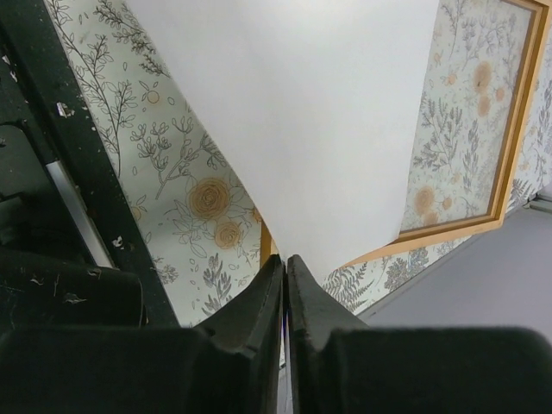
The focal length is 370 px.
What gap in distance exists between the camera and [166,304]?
34.2 centimetres

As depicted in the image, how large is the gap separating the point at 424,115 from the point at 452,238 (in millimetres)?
195

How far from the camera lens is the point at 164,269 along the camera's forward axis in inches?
13.03

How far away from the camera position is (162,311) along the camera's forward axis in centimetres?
34.1

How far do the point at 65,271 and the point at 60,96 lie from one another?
0.487 ft

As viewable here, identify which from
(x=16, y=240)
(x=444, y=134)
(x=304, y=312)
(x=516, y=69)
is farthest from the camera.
(x=516, y=69)

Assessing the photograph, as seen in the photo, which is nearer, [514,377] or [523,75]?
[514,377]

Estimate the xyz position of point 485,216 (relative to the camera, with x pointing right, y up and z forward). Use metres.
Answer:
(0.333, -0.016, 0.581)

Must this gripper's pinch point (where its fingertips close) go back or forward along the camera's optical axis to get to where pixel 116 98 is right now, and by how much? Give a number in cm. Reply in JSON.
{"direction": "forward", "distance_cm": 12.5}

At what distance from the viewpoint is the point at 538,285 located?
554mm

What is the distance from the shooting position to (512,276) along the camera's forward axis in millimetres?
583

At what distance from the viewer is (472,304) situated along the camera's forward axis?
0.553 metres

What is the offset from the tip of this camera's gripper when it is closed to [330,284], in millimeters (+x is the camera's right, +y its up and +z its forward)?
(62, -73, 296)

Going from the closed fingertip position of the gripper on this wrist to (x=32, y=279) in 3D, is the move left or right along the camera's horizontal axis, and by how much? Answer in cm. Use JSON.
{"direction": "left", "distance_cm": 10.7}

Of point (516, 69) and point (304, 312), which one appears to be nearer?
point (304, 312)

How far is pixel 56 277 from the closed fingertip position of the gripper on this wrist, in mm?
103

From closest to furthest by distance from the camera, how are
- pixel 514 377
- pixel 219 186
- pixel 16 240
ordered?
pixel 514 377, pixel 16 240, pixel 219 186

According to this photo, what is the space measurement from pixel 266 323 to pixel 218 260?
28.6cm

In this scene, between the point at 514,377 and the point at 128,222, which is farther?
the point at 128,222

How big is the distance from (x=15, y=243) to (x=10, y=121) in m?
0.078

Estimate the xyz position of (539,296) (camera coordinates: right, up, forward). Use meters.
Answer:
(0.392, -0.133, 0.536)

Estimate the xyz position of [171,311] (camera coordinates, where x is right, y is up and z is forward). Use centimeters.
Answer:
(-9.7, -9.7, 34.6)

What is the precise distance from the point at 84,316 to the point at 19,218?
133 mm

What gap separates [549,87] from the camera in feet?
1.933

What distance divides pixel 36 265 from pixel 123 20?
184 millimetres

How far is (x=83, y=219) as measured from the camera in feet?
0.923

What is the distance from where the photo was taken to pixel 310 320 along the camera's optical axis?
7.7 centimetres
